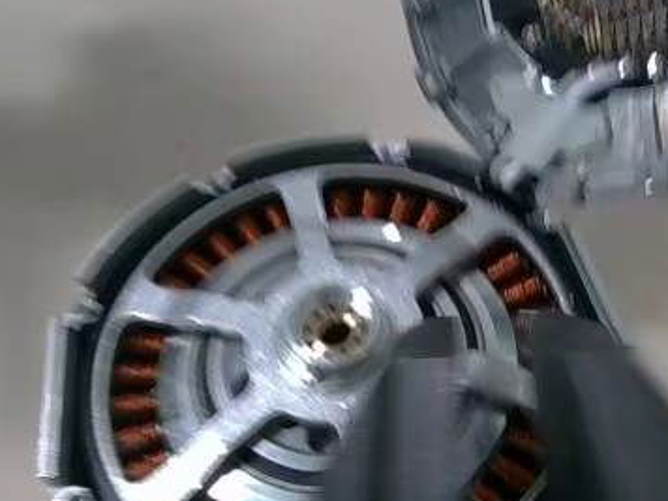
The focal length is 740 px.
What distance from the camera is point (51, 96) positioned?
0.22 m

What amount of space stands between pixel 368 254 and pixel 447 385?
42 mm

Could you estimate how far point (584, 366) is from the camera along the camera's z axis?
0.08 meters

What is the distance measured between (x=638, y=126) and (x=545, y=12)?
25mm

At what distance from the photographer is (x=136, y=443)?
0.373 feet

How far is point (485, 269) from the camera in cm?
12.0

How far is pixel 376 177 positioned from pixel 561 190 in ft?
0.10

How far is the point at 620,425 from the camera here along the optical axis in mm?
72

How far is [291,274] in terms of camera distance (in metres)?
0.12

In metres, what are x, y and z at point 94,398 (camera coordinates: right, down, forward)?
(-0.035, 0.022, 0.114)

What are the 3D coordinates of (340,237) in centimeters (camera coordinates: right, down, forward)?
(0.1, -0.2, 12.3)

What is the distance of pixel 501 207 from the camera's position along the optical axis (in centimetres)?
12.0

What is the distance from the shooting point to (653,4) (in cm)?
11.2

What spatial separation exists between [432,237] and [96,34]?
6.35 inches

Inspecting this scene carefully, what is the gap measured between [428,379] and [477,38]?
0.229 ft

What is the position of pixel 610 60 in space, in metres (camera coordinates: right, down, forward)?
(0.045, -0.031, 0.117)

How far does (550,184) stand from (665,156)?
0.062 feet

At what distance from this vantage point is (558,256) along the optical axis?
0.12 meters
